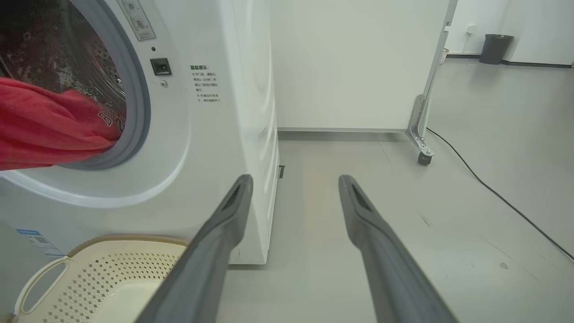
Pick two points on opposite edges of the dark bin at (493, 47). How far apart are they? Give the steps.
Actual size ≈ 27.6 cm
Opposite edges: (483, 45), (506, 51)
Size in the image = √((506 − 483)² + (51 − 45)²) = 24 px
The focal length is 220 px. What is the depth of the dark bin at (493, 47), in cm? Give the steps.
Depth = focal length × actual size ÷ size in the image = 220 × 27.6 ÷ 24 = 253.0 cm
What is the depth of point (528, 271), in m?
0.495
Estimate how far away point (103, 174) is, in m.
0.382
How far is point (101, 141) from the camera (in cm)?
33.2
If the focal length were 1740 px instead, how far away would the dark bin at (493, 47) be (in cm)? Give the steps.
Depth = focal length × actual size ÷ size in the image = 1740 × 27.6 ÷ 24 = 2001.0 cm
